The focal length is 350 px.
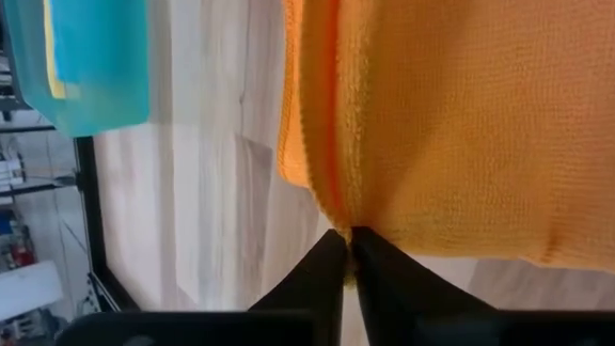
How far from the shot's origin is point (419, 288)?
6.5cm

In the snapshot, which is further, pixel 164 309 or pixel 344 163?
pixel 164 309

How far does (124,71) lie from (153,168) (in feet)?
0.31

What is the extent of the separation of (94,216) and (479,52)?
54.4 cm

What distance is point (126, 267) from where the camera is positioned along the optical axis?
46.8 cm

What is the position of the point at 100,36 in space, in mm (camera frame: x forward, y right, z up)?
(302, -178, 117)

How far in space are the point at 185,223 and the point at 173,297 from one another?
0.352 feet

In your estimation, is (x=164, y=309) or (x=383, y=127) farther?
(x=164, y=309)

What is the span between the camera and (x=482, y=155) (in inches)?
4.51

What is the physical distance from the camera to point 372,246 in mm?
89

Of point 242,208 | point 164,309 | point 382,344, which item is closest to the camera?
point 382,344

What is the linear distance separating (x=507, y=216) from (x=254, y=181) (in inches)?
6.37

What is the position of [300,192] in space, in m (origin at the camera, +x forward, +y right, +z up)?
(0.208, -0.004, -0.012)

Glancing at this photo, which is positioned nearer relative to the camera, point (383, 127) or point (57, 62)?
point (383, 127)

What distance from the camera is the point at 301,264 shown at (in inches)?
3.06

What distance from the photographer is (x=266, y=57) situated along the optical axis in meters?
0.21

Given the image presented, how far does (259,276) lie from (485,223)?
17.8 centimetres

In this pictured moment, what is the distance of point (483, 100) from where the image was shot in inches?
4.52

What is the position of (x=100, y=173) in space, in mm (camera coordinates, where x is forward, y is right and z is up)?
(473, -282, -1)

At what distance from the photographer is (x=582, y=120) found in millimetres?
102

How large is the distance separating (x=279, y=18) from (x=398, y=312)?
0.581ft

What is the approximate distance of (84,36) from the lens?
29.9cm

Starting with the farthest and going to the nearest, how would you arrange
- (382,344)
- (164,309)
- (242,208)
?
(164,309) > (242,208) > (382,344)
